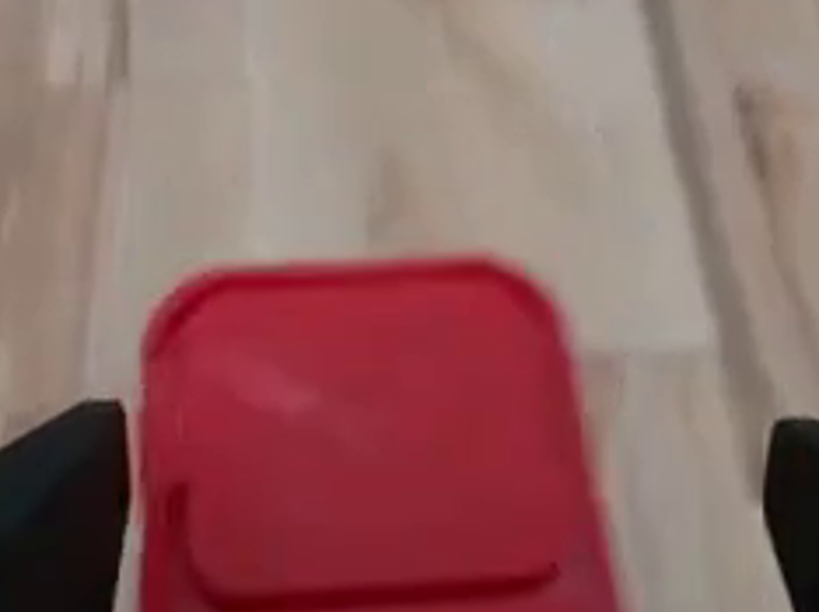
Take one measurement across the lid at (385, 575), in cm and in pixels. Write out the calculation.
True size ≈ 4.6 cm
Opposite edges: (145, 575), (610, 575)
Size in pixels = 610 − 145 = 465 px
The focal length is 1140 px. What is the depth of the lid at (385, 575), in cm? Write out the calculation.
Distance = focal length × true size ÷ size in pixels = 1140 × 4.6 ÷ 465 = 11.3 cm
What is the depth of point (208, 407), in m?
0.119
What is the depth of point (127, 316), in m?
0.216
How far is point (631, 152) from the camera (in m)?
0.242
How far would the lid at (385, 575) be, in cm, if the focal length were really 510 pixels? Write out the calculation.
Distance = focal length × true size ÷ size in pixels = 510 × 4.6 ÷ 465 = 5.0 cm
